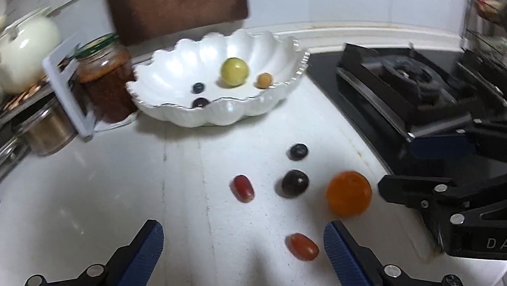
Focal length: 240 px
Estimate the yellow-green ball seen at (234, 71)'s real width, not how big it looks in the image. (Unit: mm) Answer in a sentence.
The breadth of the yellow-green ball seen at (234, 71) is about 45mm.
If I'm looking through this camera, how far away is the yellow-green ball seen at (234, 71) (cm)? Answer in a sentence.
From the lens, the yellow-green ball seen at (234, 71) is about 35.9cm away.
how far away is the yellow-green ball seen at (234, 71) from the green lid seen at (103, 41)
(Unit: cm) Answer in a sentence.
The distance separating the green lid seen at (103, 41) and the yellow-green ball seen at (234, 71) is roughly 21.9cm.
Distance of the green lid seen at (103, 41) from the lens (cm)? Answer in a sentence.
The green lid seen at (103, 41) appears at a camera distance of 29.1cm.
